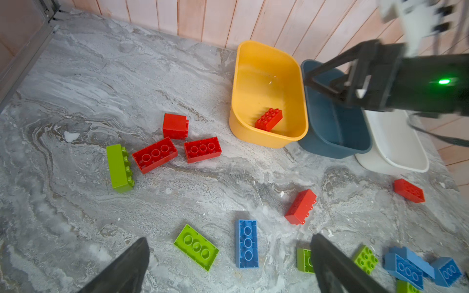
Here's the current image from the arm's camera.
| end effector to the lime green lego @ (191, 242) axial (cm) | 9.8 |
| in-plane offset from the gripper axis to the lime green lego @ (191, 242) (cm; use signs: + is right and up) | [-5.8, -13.8] |
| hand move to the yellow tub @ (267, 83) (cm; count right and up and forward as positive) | [+10.1, +3.6, +40.8] |
